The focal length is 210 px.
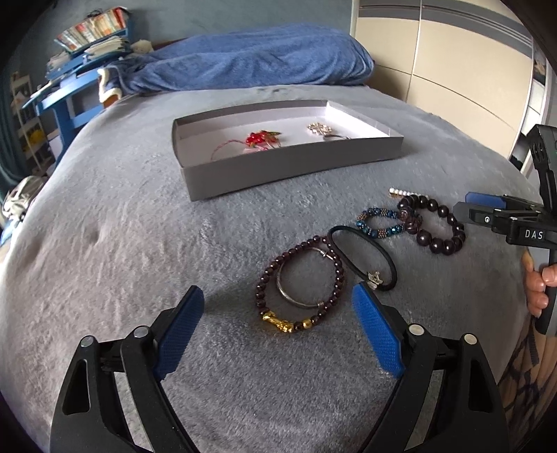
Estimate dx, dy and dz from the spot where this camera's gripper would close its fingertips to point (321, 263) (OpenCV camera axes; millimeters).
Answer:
(29, -13, 11)

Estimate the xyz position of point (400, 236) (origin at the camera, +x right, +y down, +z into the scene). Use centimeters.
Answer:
(10.3, 0.5, 16.0)

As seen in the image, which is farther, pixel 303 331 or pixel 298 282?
pixel 298 282

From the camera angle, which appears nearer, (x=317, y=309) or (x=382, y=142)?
(x=317, y=309)

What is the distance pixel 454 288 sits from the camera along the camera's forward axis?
12.0 centimetres

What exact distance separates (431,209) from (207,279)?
22.4cm

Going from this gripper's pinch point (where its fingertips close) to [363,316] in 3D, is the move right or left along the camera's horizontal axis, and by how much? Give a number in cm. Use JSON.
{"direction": "right", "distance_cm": 4.3}

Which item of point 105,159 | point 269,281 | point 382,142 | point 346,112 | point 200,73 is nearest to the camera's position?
point 269,281

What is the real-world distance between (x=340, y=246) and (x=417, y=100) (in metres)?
1.644

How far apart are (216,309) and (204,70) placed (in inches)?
40.25

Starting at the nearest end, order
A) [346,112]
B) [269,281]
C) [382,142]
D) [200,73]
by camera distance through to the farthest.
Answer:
[269,281], [382,142], [346,112], [200,73]

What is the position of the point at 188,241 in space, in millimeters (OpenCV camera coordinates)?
(-68, 8, 152)

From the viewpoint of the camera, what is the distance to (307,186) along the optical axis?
0.669 ft

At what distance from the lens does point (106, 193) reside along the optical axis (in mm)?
195

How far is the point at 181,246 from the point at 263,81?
3.102 feet

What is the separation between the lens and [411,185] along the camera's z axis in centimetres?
22.0

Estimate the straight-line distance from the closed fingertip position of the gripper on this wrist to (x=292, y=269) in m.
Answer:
0.015

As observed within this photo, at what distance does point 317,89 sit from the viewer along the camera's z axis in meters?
0.689

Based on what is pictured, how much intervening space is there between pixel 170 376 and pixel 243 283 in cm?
7.2

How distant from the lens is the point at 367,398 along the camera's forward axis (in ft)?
0.249

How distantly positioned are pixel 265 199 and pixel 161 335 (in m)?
0.143

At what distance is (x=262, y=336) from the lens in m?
0.105

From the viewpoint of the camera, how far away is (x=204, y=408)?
7.2cm

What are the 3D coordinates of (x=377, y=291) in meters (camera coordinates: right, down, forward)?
(0.063, 0.039, 0.124)

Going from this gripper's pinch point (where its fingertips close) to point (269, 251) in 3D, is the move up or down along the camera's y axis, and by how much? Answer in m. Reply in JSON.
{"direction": "up", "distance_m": 0.021}

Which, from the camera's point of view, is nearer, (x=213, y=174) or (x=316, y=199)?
(x=213, y=174)

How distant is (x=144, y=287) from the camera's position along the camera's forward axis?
12.0cm
